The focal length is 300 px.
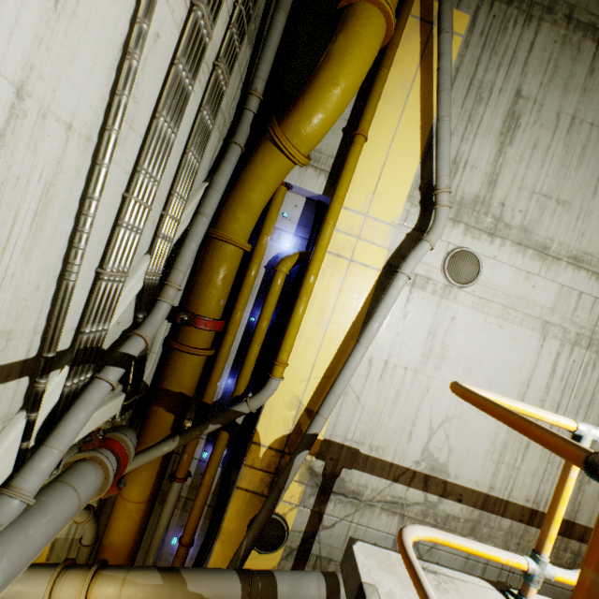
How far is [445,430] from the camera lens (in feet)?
20.1

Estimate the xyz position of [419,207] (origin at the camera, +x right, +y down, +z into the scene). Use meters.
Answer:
(2.42, -1.85, 6.02)

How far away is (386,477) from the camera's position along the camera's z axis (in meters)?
6.07

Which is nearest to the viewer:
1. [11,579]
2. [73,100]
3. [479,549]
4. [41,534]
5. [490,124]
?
[479,549]

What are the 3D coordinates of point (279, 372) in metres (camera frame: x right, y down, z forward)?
(-0.37, 1.36, 5.53)

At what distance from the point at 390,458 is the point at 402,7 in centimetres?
863

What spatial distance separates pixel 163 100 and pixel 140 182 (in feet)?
2.91

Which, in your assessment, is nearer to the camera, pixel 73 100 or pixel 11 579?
pixel 73 100

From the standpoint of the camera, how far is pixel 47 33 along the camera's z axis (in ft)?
6.25

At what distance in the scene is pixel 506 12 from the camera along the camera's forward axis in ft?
19.9

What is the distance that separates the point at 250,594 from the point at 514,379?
620 centimetres

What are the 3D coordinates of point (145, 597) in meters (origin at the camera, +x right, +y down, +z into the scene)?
(-2.40, 4.64, 4.66)

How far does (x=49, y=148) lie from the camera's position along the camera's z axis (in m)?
2.19

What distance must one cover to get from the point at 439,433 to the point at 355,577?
4.99 m

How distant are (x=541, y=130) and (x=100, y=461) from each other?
31.5 ft

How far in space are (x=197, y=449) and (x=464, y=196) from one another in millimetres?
7624

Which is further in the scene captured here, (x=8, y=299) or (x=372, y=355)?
(x=372, y=355)

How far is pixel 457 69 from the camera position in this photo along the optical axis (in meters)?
6.02

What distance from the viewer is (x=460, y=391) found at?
1.74 meters

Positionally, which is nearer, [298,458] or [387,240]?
[298,458]

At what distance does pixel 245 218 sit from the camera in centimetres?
563

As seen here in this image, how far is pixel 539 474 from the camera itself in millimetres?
6238

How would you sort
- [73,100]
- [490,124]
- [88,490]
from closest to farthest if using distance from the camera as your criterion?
1. [73,100]
2. [88,490]
3. [490,124]
